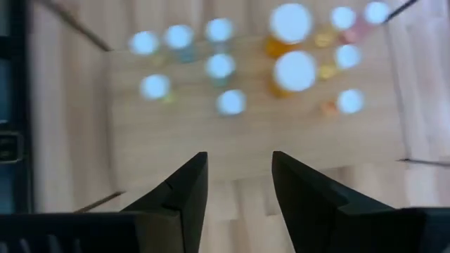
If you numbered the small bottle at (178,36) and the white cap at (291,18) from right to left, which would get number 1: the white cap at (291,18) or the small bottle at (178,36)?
the white cap
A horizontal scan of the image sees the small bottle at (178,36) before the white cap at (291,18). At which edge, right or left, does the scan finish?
right
